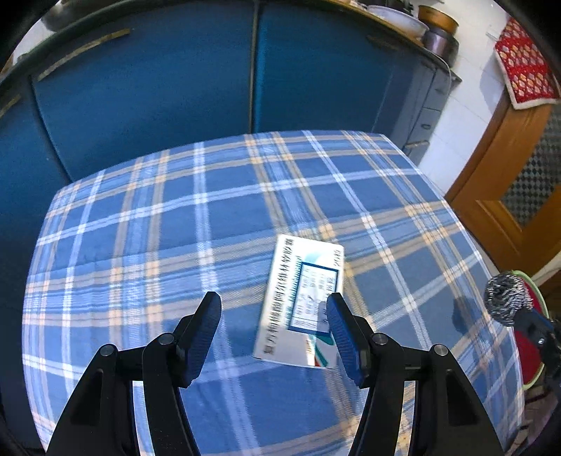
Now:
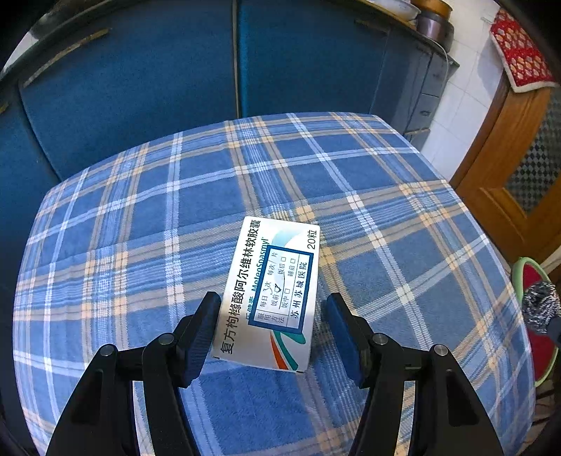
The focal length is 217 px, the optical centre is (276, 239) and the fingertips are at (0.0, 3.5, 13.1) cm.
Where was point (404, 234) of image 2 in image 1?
[409, 251]
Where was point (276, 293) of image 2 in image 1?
[309, 303]
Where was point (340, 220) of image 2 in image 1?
[356, 238]
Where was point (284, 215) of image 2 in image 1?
[309, 232]
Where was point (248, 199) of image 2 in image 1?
[275, 216]
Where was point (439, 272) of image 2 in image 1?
[437, 285]
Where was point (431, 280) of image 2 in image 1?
[430, 291]
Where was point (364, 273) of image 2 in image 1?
[376, 285]
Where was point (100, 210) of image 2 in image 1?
[123, 216]
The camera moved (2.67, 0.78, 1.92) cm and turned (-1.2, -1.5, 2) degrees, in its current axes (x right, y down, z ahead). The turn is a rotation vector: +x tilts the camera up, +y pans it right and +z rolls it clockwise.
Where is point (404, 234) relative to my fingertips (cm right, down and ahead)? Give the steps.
Same point in image 1: (409, 251)
Lens distortion: too large to triangulate
Depth ≈ 16.0 cm
Right of the camera ≈ 10.9 cm
Down from the camera ≈ -0.4 cm
Offset = (right, down, depth) − fingertips = (10.9, -0.4, 16.0) − (0.0, 3.5, 13.1) = (10.9, -3.9, 2.9) cm
If I closed now, would that point be between the fingertips? no
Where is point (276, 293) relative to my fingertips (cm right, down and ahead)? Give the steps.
Same point in image 1: (309, 303)
Lens distortion: small
Corrected for the turn = (309, 303) rotated by (1.2, 1.5, -2) degrees = (317, 297)
Parallax in x = 317 − 276 = 41 px
Pixels from centre = 317 − 276 = 41 px
Depth = (focal length × move right − pixels from centre × move ahead) ÷ parallax = (217 × 2.67 − 41 × 1.92) ÷ 41 = (579.39 − 78.72) ÷ 41 = 500.67 ÷ 41 = 12.2 cm
Right of the camera = (x − centre x) × depth ÷ focal length = (276 − 276) × 12.2 ÷ 217 = 0.0 cm
Down from the camera = (y − centre y) × depth ÷ focal length = (293 − 239) × 12.2 ÷ 217 = 3.0 cm
Offset = (right, down, depth) − fingertips = (0.0, 3.0, 12.2) − (0.0, 3.5, 13.1) = (0.0, -0.5, -0.9) cm
If I closed now, would that point be between the fingertips? yes
